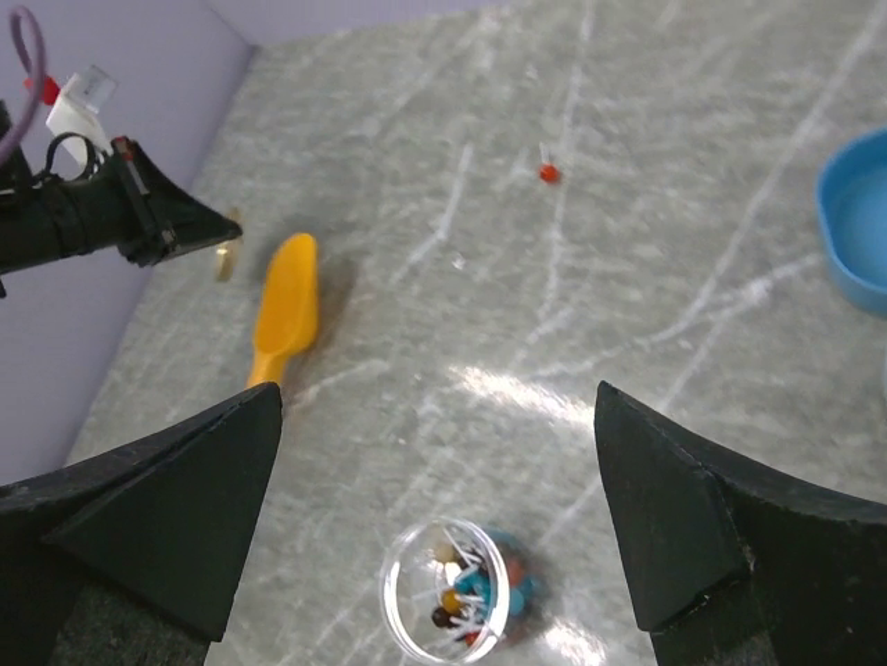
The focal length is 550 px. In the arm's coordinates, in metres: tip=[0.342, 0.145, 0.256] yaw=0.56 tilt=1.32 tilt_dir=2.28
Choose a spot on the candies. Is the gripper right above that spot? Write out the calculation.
Candies: pixel (478, 600)
Where the gripper would land: (650, 490)
Gap right in the image ≈ -0.108 m
Gap up in the image ≈ -0.065 m
Image right, in the arm's axes = (cos(yaw), sin(yaw)) = (cos(0.56), sin(0.56)) = (0.847, 0.531)
Image up, in the arm's axes = (-sin(yaw), cos(yaw)) = (-0.531, 0.847)
Move = gap right × image right + gap up × image up = -0.108 × (0.847, 0.531) + (-0.065) × (-0.531, 0.847) = (-0.057, -0.112) m
Target = tip + move = (0.342, 0.145) + (-0.057, -0.112) = (0.285, 0.033) m
Distance to move = √((-0.057)² + (-0.112)²) = 0.126 m
Lined up (within 0.02 m)? 0.126 ≥ 0.02, so no
